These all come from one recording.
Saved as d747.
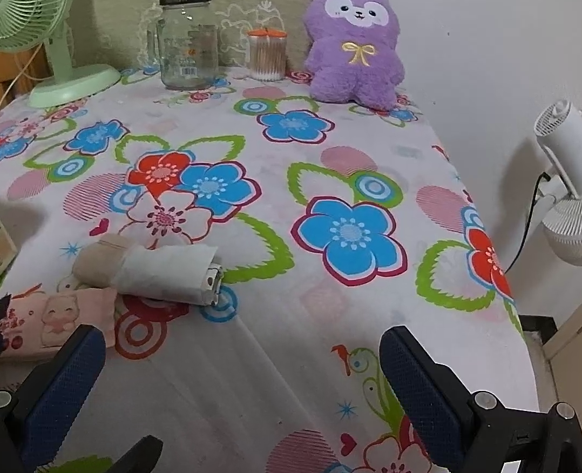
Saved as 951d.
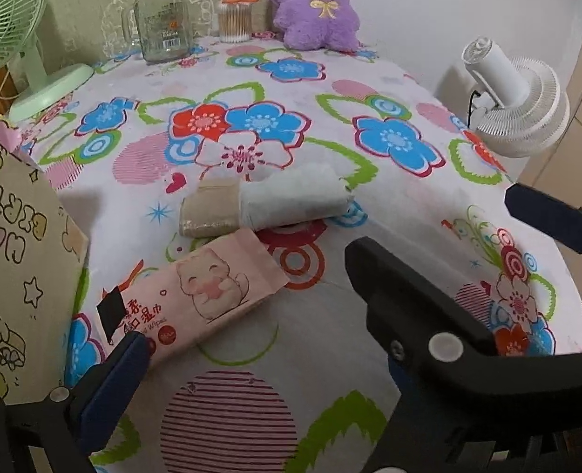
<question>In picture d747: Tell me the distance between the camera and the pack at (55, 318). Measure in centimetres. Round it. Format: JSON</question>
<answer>{"result_cm": 14}</answer>
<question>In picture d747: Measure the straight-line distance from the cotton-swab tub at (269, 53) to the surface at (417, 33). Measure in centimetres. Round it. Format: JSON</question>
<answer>{"result_cm": 26}</answer>
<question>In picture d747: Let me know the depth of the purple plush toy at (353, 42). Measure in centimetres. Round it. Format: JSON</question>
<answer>{"result_cm": 38}</answer>
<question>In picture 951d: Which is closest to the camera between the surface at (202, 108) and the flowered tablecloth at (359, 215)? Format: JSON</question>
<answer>{"result": "flowered tablecloth at (359, 215)"}</answer>
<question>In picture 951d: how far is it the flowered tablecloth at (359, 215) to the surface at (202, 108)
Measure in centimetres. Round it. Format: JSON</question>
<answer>{"result_cm": 18}</answer>
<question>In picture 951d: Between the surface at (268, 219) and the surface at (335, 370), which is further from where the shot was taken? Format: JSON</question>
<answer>{"result": "surface at (268, 219)"}</answer>
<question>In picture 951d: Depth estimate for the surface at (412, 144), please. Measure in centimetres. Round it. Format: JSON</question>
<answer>{"result_cm": 22}</answer>
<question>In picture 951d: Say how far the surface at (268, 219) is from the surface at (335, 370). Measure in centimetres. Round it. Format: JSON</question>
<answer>{"result_cm": 8}</answer>
